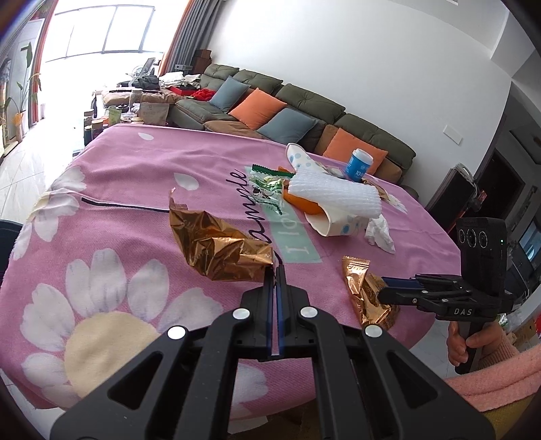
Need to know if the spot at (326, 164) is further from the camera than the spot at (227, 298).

yes

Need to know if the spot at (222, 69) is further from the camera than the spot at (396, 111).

yes

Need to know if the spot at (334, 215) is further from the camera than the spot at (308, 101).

no

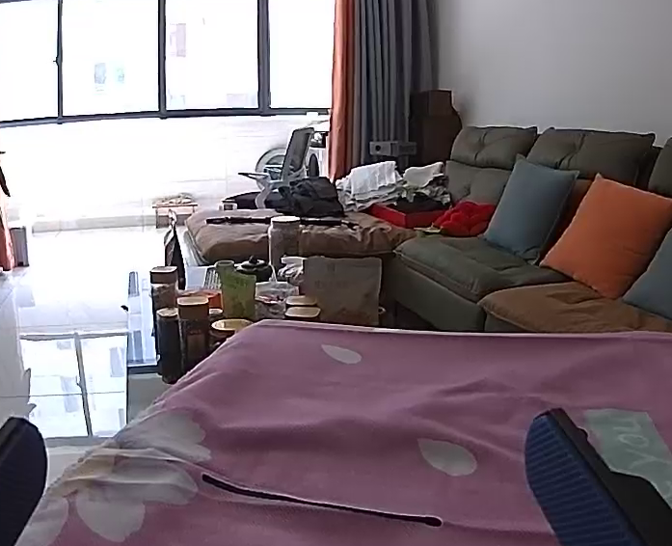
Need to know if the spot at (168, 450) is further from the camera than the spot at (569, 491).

yes

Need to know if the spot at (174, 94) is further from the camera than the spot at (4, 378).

yes

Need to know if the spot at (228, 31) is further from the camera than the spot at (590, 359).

yes

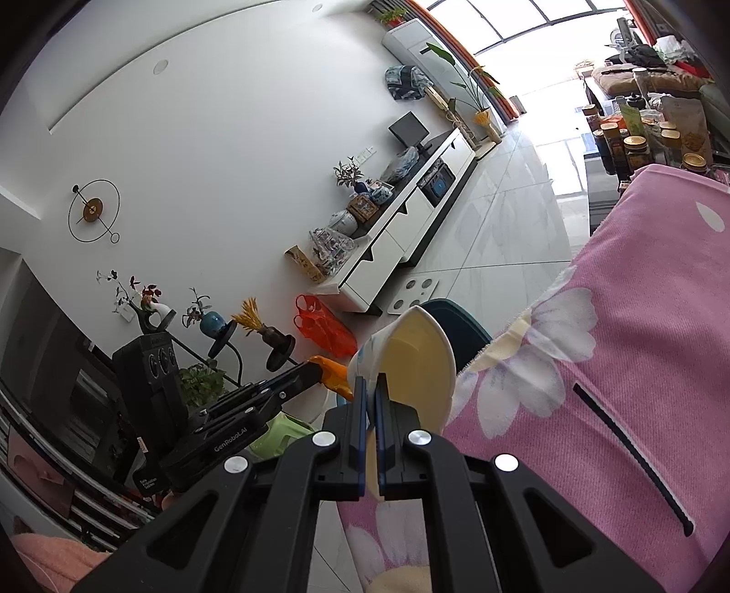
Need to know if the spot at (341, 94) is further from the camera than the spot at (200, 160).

yes

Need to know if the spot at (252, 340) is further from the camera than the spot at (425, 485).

yes

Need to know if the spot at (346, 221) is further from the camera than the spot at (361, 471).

yes

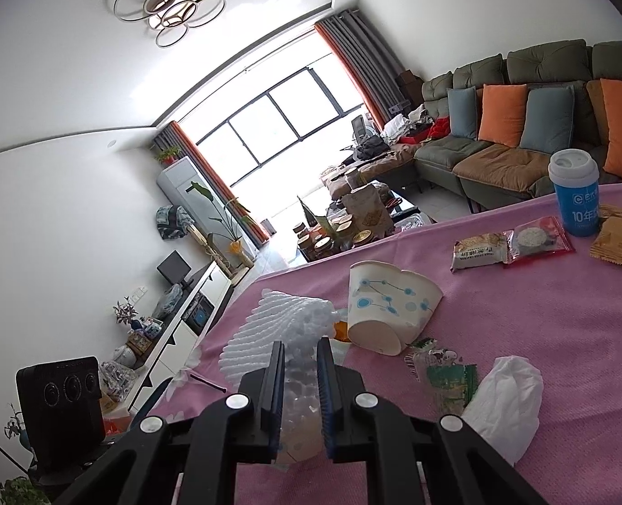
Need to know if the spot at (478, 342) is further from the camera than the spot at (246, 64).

no

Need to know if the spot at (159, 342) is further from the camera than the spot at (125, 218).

no

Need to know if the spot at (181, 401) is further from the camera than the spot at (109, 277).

no

